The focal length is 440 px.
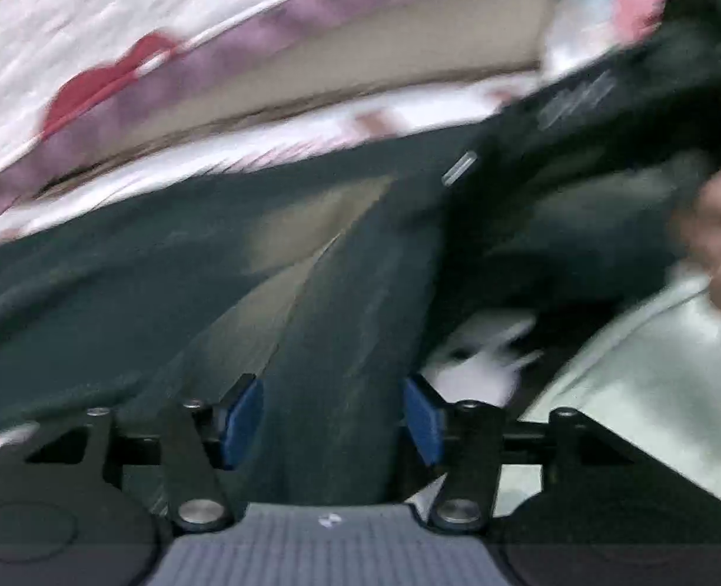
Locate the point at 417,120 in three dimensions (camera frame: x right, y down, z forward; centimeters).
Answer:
(6.6, -19.4, 47.6)

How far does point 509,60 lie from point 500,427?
0.608 metres

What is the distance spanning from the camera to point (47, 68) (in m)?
0.327

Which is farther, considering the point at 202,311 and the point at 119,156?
the point at 119,156

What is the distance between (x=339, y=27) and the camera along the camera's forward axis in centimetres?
42.1

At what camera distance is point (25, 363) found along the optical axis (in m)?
0.252

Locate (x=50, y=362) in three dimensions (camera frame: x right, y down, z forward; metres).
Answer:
(-0.216, 0.050, 0.255)

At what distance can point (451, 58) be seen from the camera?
0.515m

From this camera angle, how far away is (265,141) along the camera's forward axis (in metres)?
0.452

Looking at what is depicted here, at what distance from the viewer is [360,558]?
5.4cm

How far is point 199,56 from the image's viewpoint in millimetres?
387

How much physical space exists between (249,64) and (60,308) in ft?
0.996

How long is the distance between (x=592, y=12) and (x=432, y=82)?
0.906 ft

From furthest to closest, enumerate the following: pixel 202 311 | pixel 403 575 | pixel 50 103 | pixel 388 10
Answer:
pixel 388 10
pixel 50 103
pixel 202 311
pixel 403 575

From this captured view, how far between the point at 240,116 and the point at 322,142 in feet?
0.350

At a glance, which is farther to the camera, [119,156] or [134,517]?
[119,156]

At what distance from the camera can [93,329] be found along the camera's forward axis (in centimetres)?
27.4
